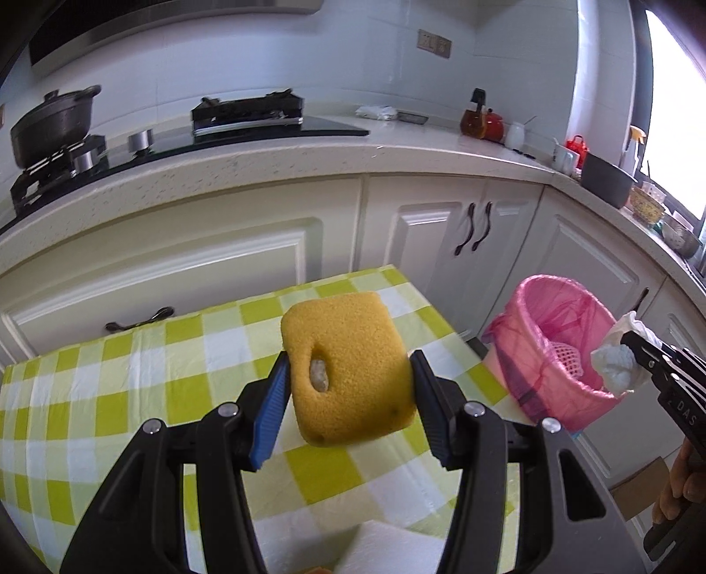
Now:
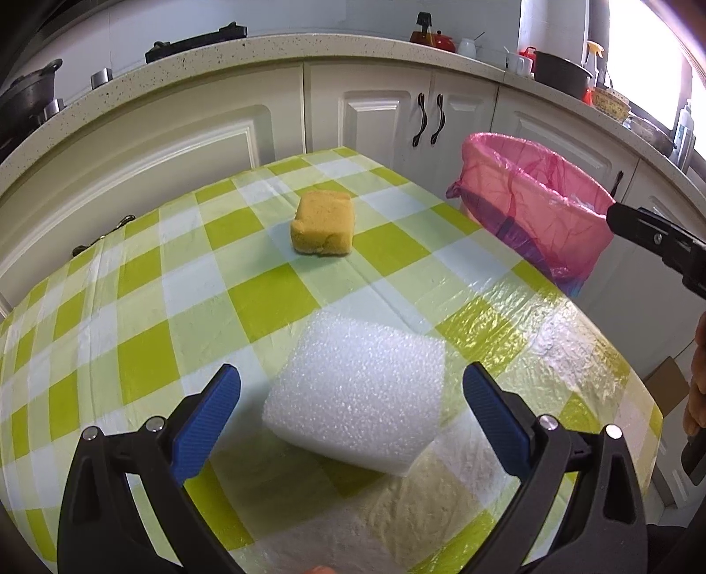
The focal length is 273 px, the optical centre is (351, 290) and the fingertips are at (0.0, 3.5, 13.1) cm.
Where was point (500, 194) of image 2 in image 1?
[530, 369]
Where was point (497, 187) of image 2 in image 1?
[529, 362]
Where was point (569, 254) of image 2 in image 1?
[576, 419]
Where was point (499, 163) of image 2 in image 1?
[538, 344]
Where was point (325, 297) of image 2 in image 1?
[366, 472]
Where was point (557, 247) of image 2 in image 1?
[565, 417]
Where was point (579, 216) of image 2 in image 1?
[591, 400]
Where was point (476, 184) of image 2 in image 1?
[511, 348]
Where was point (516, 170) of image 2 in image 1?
[551, 358]
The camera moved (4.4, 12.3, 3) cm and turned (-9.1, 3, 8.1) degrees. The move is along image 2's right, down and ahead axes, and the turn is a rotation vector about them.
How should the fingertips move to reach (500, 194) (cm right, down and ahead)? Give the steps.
Same point in image 1: (530, 369)
Lens distortion: too large to triangulate
Depth ≈ 24.6 cm
Right of the camera ≈ 15.9 cm
Down from the camera ≈ -10.3 cm
From the fingertips = (right, down, depth) − fingertips = (15.9, -10.3, 24.6) − (0.0, 3.5, 13.1) = (15.9, -13.8, 11.5) cm
Between the fingers? no
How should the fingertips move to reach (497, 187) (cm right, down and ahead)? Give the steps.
Same point in image 1: (529, 362)
Lens distortion: too large to triangulate
Depth ≈ 24.6 cm
Right of the camera ≈ 15.5 cm
Down from the camera ≈ -11.0 cm
From the fingertips = (right, down, depth) − fingertips = (15.5, -11.0, 24.6) − (0.0, 3.5, 13.1) = (15.5, -14.5, 11.5) cm
Between the fingers? no
